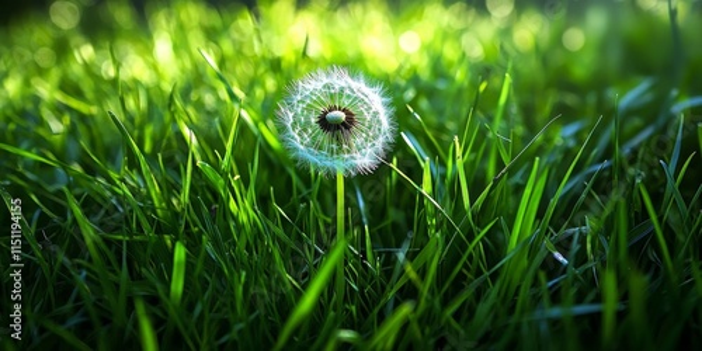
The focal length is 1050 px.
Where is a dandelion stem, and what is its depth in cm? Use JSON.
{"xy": [340, 239], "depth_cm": 37.4}
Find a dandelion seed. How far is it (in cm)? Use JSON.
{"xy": [337, 122], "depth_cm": 39.4}
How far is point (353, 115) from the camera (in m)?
0.406
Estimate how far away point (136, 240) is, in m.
0.404
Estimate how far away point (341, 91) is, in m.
0.413
